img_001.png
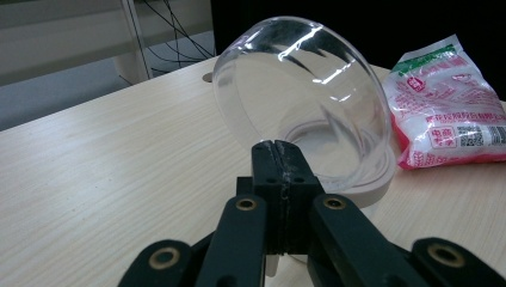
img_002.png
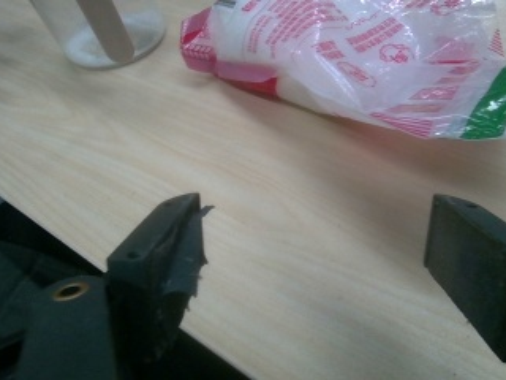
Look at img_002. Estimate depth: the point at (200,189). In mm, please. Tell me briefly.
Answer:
I'd say 186 mm.
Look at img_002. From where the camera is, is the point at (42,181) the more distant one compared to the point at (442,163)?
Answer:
Yes.
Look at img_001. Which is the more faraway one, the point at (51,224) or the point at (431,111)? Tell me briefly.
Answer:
The point at (431,111) is more distant.
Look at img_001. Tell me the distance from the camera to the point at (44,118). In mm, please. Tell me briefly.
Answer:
382 mm.
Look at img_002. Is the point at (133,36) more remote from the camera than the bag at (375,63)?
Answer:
Yes.
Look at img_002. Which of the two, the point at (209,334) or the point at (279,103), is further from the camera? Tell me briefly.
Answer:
Looks like the point at (279,103).
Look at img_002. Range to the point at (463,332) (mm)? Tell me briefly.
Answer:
122 mm or so.
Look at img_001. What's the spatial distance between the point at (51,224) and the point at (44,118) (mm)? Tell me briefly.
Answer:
219 mm or so.
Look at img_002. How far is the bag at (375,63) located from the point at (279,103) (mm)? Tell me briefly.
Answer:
Roughly 76 mm.
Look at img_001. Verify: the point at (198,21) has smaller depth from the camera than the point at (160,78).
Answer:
No.
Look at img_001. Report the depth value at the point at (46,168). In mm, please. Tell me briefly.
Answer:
It's roughly 299 mm from the lens.
